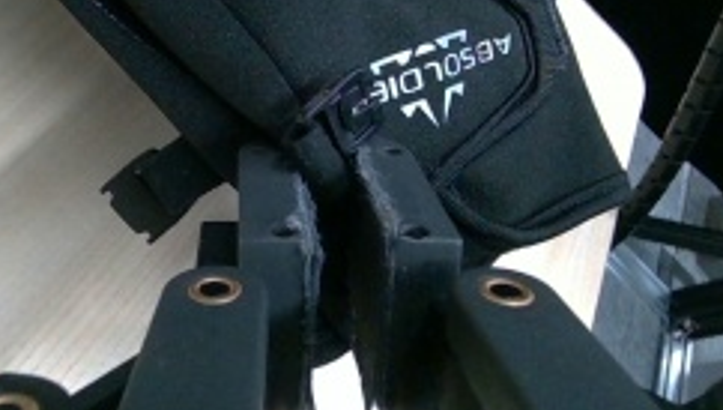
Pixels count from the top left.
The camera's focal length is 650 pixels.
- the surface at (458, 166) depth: 12.1 centimeters
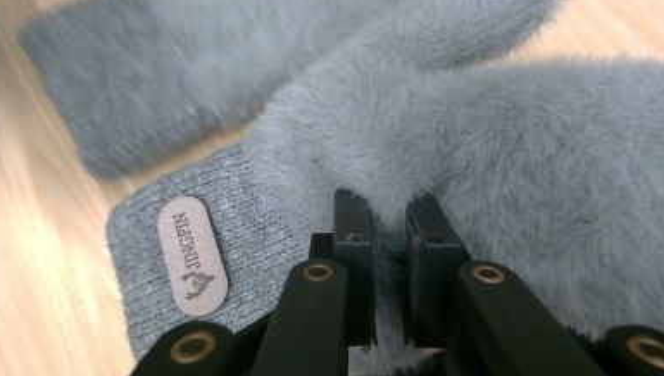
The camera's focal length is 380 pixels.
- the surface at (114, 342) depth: 17.5 centimeters
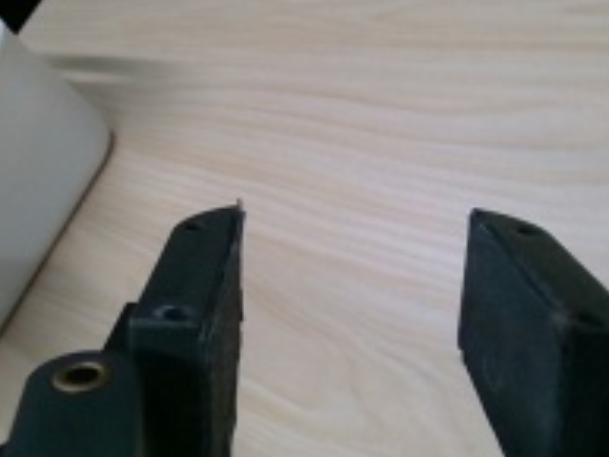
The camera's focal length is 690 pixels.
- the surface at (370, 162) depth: 30.5 centimeters
